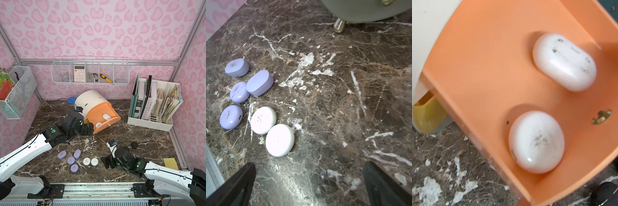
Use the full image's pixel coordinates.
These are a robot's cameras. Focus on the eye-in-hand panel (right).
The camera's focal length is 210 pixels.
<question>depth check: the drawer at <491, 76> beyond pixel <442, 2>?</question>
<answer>Yes</answer>
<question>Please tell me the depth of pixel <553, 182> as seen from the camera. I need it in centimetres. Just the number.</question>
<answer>16.0</answer>
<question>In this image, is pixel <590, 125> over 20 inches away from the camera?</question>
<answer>No</answer>
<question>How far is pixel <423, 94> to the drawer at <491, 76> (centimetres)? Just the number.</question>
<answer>6.4</answer>
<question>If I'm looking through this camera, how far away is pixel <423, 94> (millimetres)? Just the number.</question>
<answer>163</answer>
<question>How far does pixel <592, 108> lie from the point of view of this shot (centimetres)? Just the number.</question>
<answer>22.1</answer>
